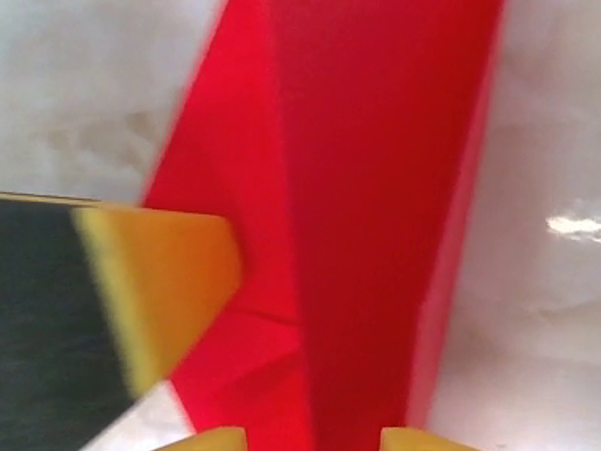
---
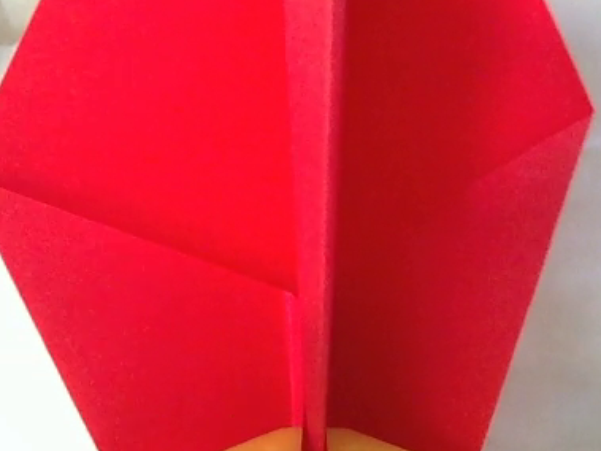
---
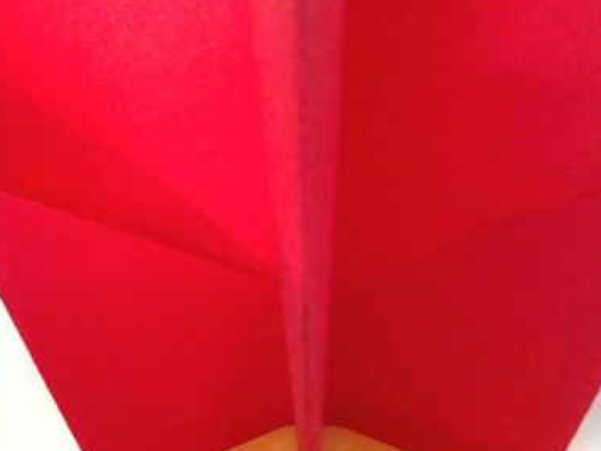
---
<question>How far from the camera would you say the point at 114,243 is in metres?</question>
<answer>~0.097 m</answer>
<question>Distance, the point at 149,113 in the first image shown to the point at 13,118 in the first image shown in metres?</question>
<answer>~0.062 m</answer>
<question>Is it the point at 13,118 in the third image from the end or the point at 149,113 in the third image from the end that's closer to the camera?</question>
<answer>the point at 149,113 in the third image from the end</answer>
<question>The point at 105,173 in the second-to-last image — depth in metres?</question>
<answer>~0.102 m</answer>
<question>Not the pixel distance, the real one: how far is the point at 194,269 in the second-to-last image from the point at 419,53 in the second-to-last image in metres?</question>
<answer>~0.049 m</answer>
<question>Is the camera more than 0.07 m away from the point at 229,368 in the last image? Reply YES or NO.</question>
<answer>YES</answer>
